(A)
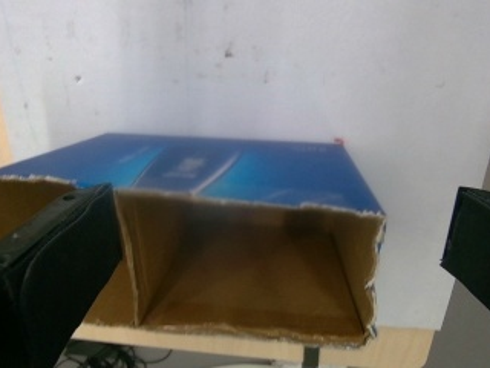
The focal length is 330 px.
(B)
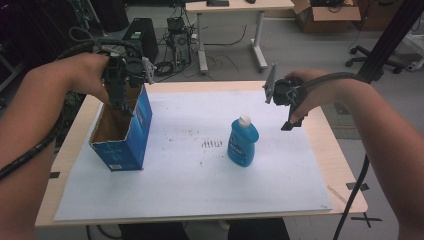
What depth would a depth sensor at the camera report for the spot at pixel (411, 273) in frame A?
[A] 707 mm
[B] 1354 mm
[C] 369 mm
C

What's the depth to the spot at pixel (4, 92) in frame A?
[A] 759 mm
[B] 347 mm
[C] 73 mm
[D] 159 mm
B

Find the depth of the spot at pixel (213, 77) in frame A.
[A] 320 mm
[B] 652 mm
A

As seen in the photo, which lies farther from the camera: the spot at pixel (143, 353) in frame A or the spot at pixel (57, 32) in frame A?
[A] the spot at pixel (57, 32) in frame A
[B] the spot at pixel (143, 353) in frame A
B

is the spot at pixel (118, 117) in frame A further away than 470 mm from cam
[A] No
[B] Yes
A

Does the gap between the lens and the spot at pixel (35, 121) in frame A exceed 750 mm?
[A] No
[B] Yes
A

